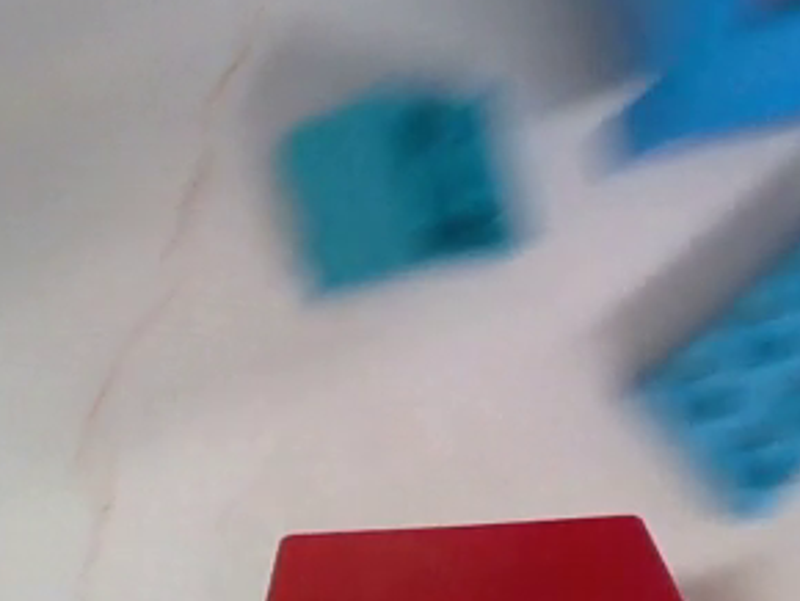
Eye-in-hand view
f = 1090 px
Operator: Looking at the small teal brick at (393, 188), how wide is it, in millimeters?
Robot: I'd put it at 39 mm.
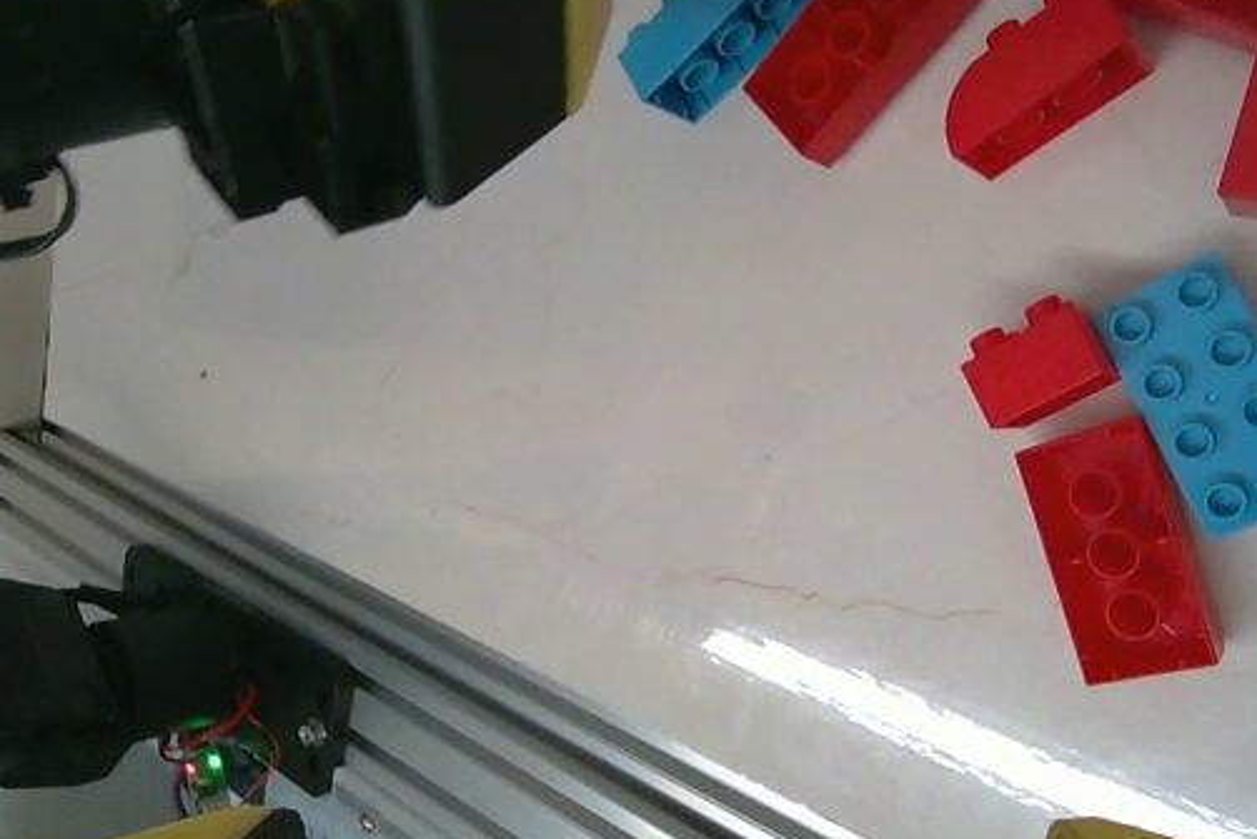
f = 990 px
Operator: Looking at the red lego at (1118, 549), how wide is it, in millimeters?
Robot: I'd put it at 33 mm.
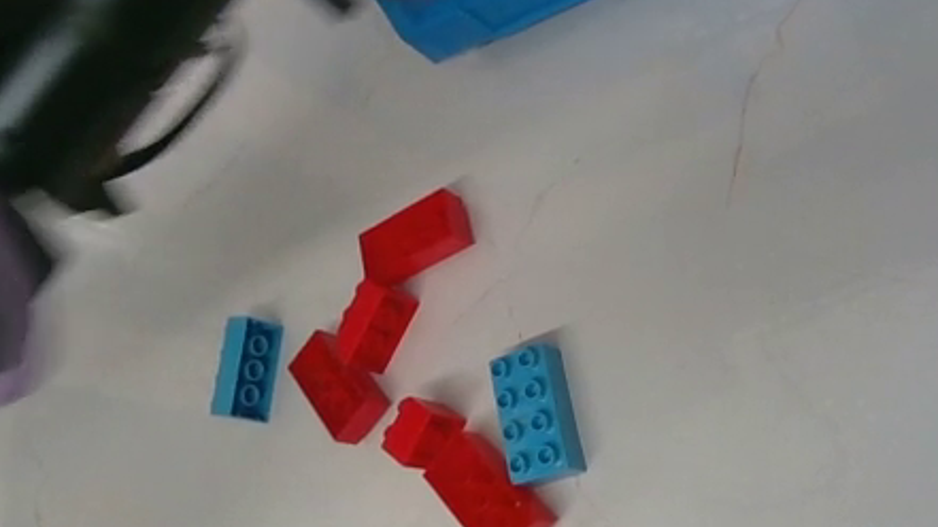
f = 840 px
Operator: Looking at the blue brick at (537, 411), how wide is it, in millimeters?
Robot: I'd put it at 37 mm.
